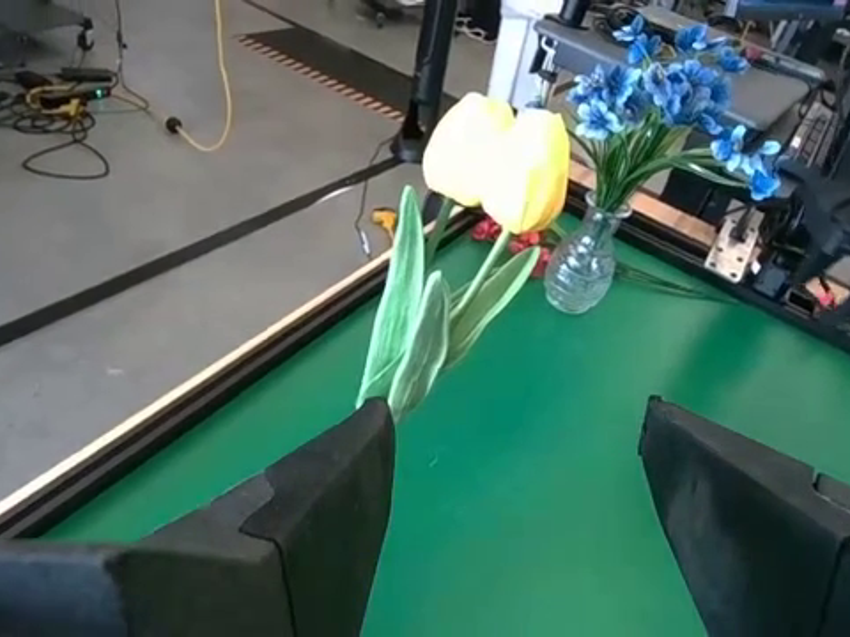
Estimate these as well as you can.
If the camera pans left, does the blue flower @ (601, 122) leave the frame later or earlier than whatever is at the centre right now?
Earlier
To drag the blue flower @ (601, 122) toward the centre of the photo, which way should it be pulled, left or right?
Left
